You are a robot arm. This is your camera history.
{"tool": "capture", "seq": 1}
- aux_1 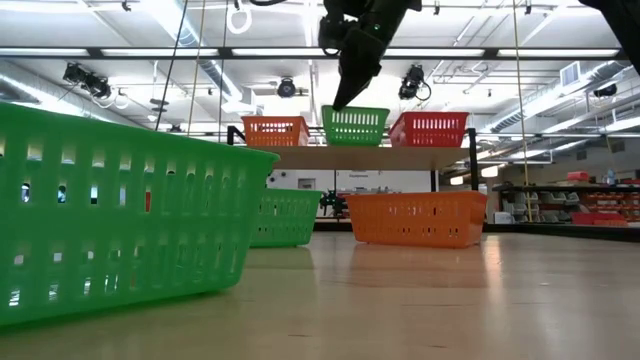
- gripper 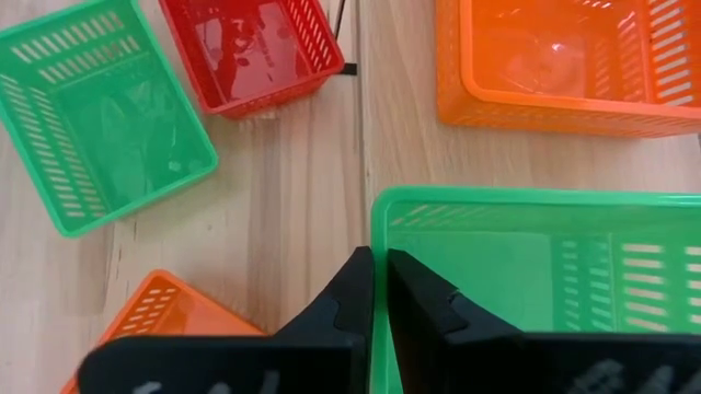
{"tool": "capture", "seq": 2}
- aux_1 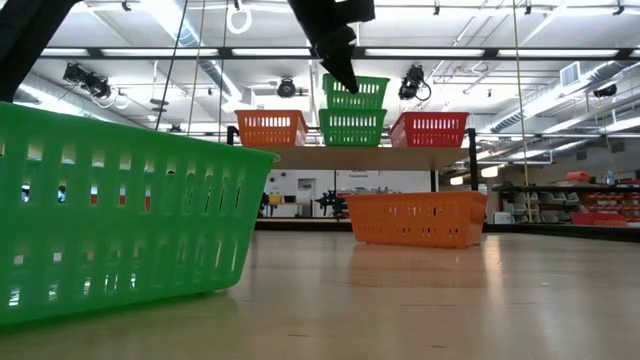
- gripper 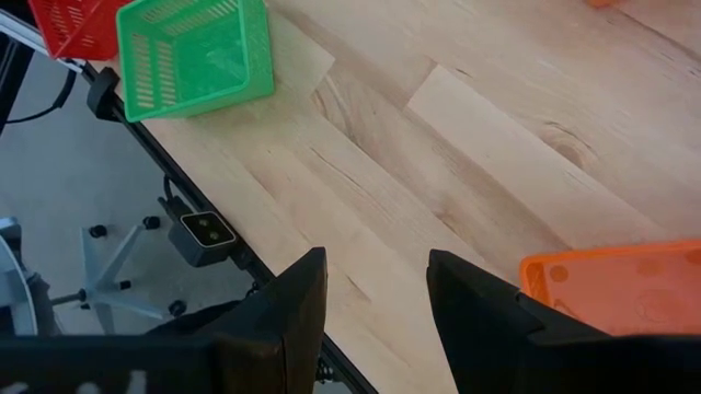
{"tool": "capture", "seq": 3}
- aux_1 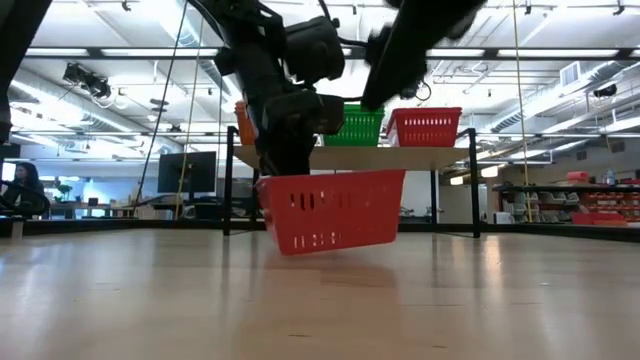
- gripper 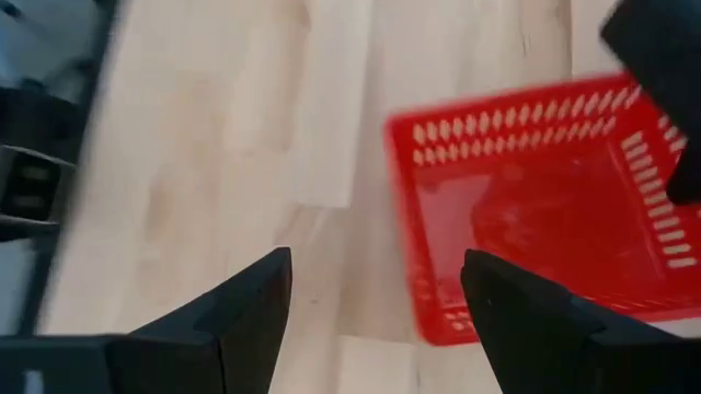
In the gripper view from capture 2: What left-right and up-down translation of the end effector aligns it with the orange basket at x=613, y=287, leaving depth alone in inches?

Right by 6.7 in, down by 3.3 in.

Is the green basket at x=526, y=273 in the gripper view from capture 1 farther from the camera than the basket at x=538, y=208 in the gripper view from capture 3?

No.

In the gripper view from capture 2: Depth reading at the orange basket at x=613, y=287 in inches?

Approximately 9.4 in.

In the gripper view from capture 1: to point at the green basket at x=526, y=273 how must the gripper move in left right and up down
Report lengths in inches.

Right by 3.2 in, down by 1.7 in.

